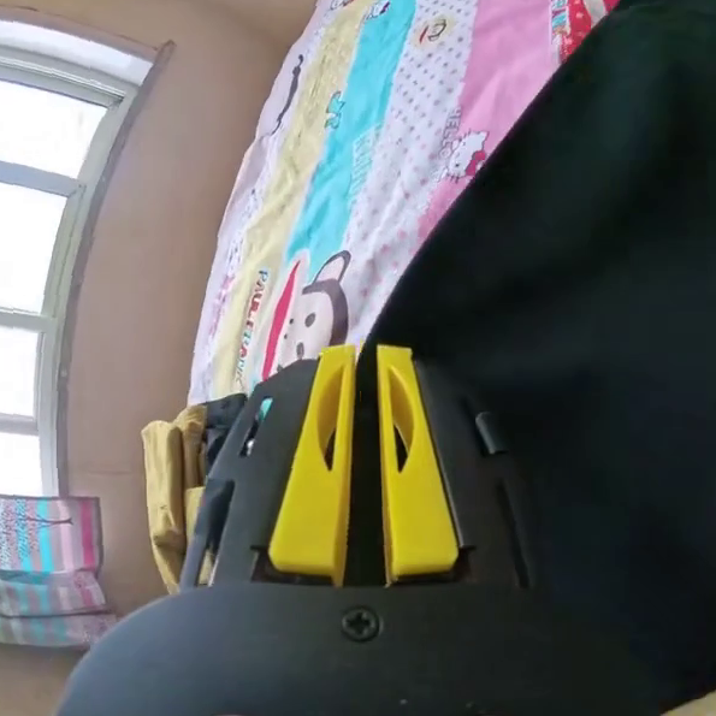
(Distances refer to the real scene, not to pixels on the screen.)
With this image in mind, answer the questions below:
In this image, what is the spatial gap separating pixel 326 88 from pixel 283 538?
2.163 ft

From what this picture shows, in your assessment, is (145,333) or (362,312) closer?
(362,312)

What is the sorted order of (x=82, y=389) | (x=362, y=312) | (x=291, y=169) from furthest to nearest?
(x=82, y=389)
(x=291, y=169)
(x=362, y=312)

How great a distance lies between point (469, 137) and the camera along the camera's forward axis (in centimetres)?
29.6

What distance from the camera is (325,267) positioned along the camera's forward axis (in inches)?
15.95

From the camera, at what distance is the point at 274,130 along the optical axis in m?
0.564

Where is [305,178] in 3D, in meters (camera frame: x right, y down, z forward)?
(-0.081, -0.276, 0.473)

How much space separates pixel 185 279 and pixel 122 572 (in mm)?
1224

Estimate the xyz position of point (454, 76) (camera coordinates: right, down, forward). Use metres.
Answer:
(0.116, -0.340, 0.312)

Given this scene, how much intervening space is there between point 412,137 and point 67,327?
108.1 cm

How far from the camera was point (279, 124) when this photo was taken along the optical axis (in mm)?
557

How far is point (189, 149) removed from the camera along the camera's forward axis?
91.8cm

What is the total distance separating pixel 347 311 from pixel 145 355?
0.942 m

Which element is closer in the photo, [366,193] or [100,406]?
[366,193]

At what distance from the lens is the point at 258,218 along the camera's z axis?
0.541 metres

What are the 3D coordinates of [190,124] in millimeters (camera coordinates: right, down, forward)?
(-563, -789, 891)

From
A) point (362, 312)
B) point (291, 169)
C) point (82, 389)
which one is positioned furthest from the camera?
point (82, 389)

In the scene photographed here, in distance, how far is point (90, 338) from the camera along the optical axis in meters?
0.864

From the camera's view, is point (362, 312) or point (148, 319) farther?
point (148, 319)

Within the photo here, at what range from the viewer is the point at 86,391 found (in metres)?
0.885

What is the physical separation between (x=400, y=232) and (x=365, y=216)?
0.212ft

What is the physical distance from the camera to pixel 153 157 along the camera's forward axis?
85.3 cm

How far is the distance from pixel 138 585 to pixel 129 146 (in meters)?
1.694
